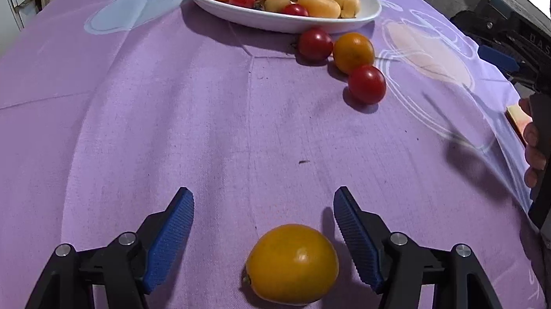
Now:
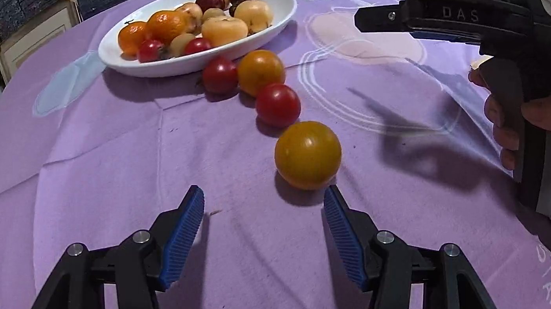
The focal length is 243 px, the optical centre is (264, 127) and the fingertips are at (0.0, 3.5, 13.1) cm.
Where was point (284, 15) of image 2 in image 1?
[373, 11]
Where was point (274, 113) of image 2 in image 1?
[365, 89]
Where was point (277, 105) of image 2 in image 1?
[368, 83]
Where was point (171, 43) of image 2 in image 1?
[266, 1]
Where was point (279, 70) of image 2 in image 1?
[372, 56]
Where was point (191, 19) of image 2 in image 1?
out of view
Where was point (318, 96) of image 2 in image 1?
[394, 88]
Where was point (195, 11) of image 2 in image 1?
out of view
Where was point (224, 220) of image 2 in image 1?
[311, 171]
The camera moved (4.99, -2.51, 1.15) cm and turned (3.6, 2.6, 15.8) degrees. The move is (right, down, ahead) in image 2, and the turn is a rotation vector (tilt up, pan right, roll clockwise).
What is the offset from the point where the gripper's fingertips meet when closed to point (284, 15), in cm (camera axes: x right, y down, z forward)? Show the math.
Match in image 1: (373, 11)
Lens distortion: too large to triangulate
Depth ≈ 24.4 cm
Right of the camera ≈ 2.2 cm
Down from the camera ≈ -12.3 cm
From the fingertips = (right, down, depth) - fingertips = (2.2, -12.3, 24.4) - (0.0, 3.5, 13.1) = (2.2, -15.8, 11.3) cm
If I closed now, would that point be between the fingertips? no
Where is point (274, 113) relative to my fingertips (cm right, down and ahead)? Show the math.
Match in image 1: (365, 89)
Lens distortion: too large to triangulate
Depth ≈ 15.2 cm
Right of the camera = (x - centre x) · depth / focal length = (274 - 264) · 15.2 / 243 = 0.6 cm
Down from the camera = (y - centre y) · depth / focal length = (113 - 127) · 15.2 / 243 = -0.9 cm
From the fingertips = (right, down, depth) - fingertips = (0.6, -0.9, 15.2) - (0.0, 3.5, 13.1) = (0.6, -4.4, 2.1) cm
If I closed now, would that point be between the fingertips? no
